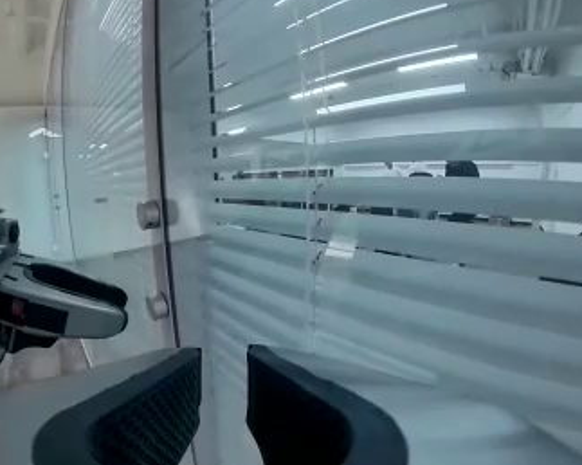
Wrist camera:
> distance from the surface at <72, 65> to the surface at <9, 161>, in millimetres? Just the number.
3755
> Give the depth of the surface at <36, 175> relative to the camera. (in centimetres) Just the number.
290.3
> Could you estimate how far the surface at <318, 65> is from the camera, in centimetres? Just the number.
16.6
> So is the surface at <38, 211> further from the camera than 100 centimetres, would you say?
yes
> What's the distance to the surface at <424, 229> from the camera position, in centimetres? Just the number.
14.6
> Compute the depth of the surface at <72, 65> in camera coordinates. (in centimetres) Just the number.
70.8
